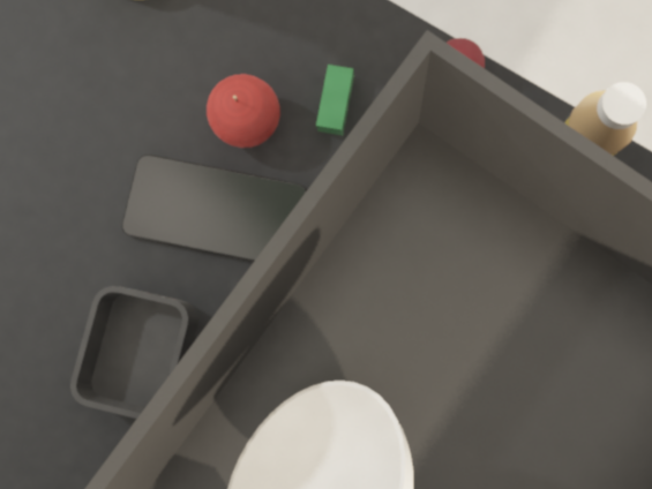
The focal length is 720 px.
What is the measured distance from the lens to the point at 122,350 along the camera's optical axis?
63.6cm

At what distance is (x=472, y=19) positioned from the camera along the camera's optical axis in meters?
1.55

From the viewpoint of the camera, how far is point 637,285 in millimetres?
608

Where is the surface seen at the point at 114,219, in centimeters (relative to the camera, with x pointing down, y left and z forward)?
(-2.2, 18.8, 65.4)

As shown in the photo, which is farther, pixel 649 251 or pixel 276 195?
pixel 276 195

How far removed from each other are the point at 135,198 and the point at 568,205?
1.213 feet

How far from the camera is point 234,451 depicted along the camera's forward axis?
0.62 metres

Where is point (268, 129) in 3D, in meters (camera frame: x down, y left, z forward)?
(-0.097, 0.049, 0.615)

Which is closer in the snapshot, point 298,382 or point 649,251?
point 649,251

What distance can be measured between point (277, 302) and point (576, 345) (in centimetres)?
25.6

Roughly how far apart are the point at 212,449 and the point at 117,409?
0.09 metres

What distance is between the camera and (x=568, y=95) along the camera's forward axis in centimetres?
151.1

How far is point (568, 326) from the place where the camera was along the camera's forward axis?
1.995ft

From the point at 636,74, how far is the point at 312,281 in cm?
117.2

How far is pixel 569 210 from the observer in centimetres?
57.7

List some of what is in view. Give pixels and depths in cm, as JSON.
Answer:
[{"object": "tray", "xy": [130, 348], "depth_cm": 63.6}, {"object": "phone", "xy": [207, 207], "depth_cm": 64.0}, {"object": "block", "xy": [335, 99], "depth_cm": 63.2}]

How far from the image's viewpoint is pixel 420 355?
61.5 cm
